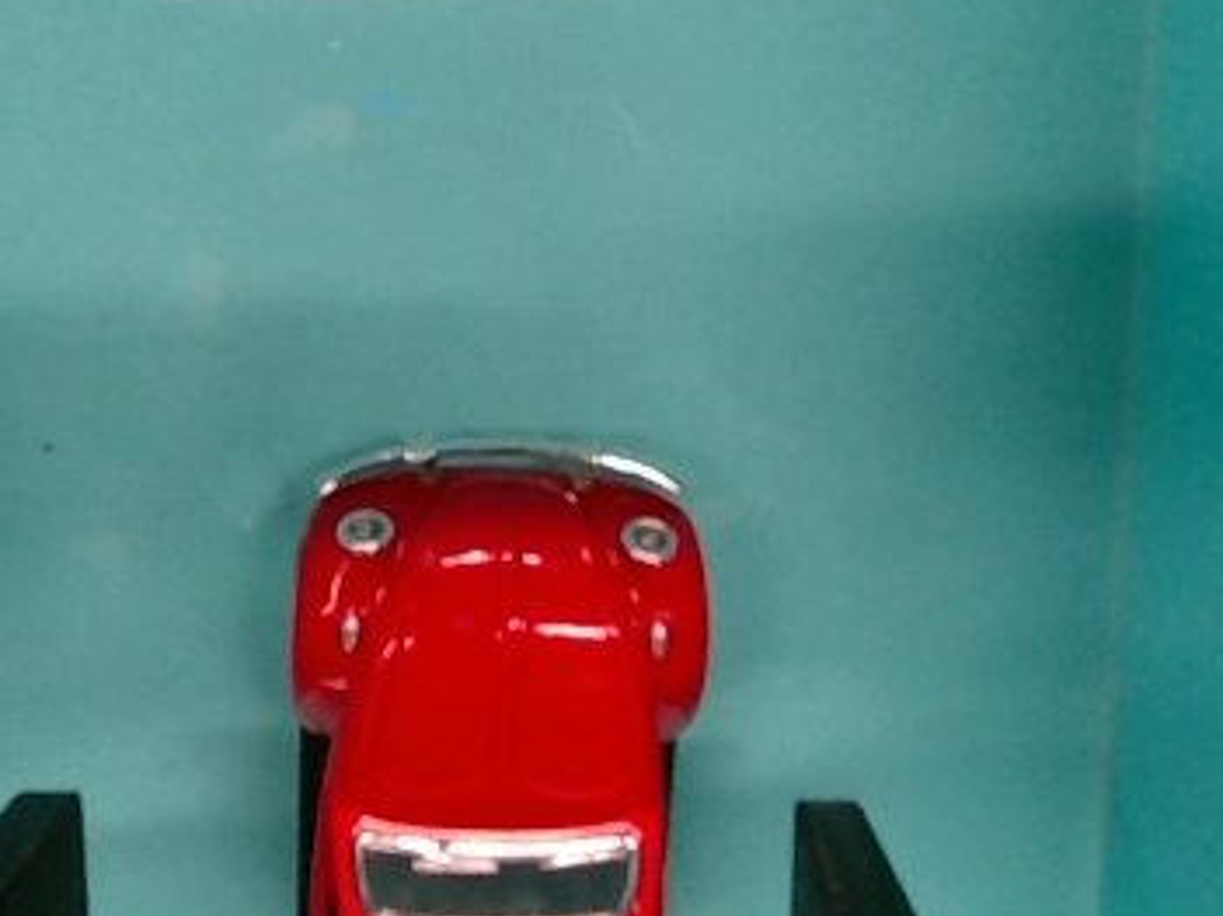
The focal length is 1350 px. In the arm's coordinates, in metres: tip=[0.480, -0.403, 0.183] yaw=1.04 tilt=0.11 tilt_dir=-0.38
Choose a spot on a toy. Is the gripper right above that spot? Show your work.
Toy: at (503, 600)
Spot straight below the gripper: (449, 844)
Offset right in the picture ≈ 0.007 m
Offset up in the picture ≈ 0.024 m
Picture right, in the arm's axes = (cos(yaw), sin(yaw)) = (cos(1.04), sin(1.04)) = (0.506, 0.862)
Picture up, in the arm's axes = (-sin(yaw), cos(yaw)) = (-0.862, 0.506)
Move = offset right × picture right + offset up × picture up = 0.007 × (0.506, 0.862) + 0.024 × (-0.862, 0.506) = (-0.017, 0.018) m
Goal = tip + move = (0.480, -0.403) + (-0.017, 0.018) = (0.463, -0.385) m
Distance to move = √((-0.017)² + 0.018²) = 0.025 m
Lined up (within 0.02 m)? 0.025 ≥ 0.02, so no
